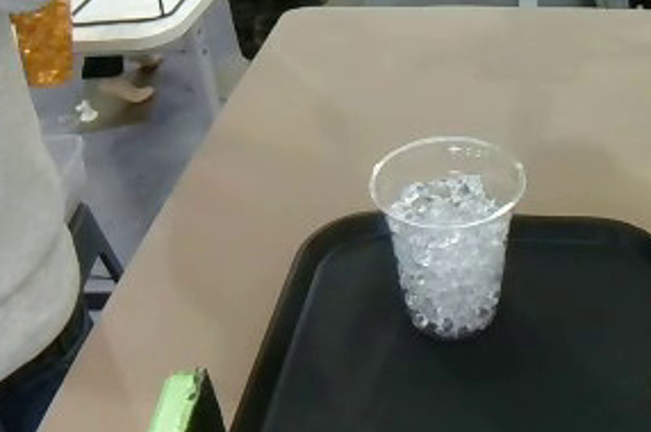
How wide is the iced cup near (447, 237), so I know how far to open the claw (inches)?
2.9 in
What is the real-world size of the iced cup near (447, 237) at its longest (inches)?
4.8 in
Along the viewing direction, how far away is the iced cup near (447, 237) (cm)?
45.9 cm
